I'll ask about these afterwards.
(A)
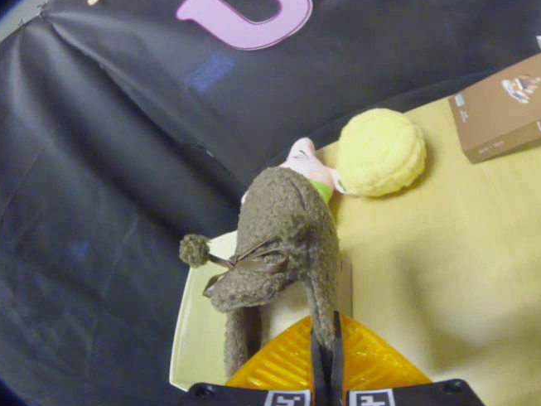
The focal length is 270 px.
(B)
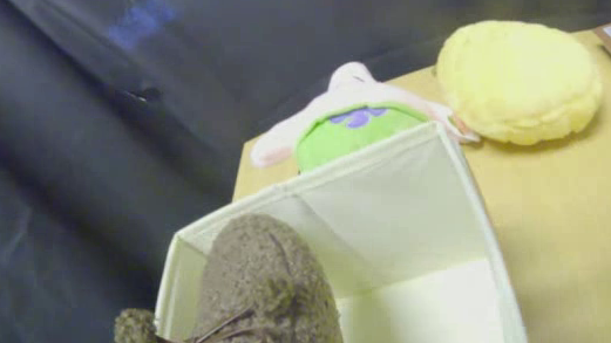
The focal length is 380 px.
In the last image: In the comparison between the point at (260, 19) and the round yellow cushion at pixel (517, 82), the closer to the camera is the round yellow cushion at pixel (517, 82).
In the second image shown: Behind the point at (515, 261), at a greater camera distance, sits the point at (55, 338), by 161 mm.
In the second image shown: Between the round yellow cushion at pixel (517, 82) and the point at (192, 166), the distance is 633 mm.
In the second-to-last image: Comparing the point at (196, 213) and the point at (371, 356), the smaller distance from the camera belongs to the point at (371, 356).
